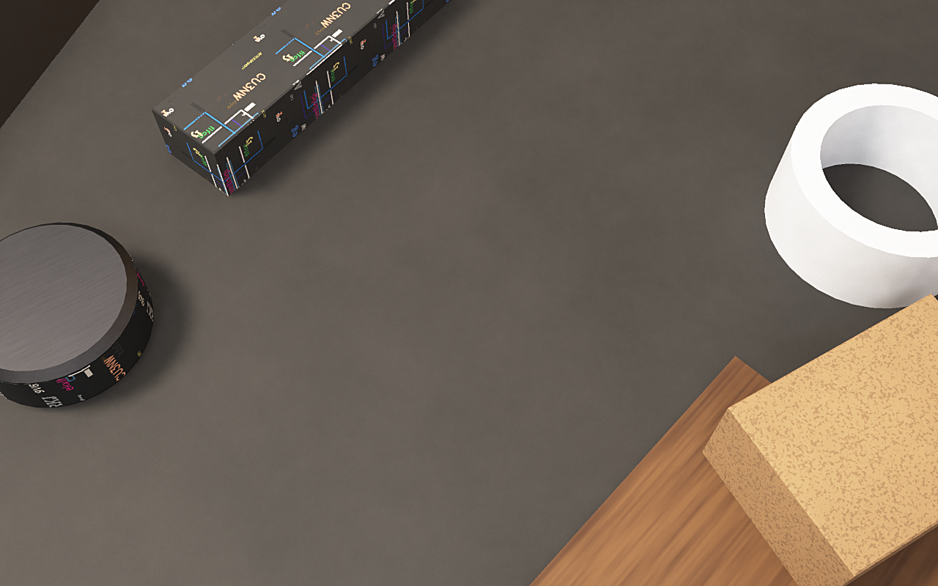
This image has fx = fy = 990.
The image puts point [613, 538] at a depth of 0.43 meters.
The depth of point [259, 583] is 0.42 meters.
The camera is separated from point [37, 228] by 0.47 meters.
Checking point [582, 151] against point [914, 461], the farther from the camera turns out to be point [582, 151].
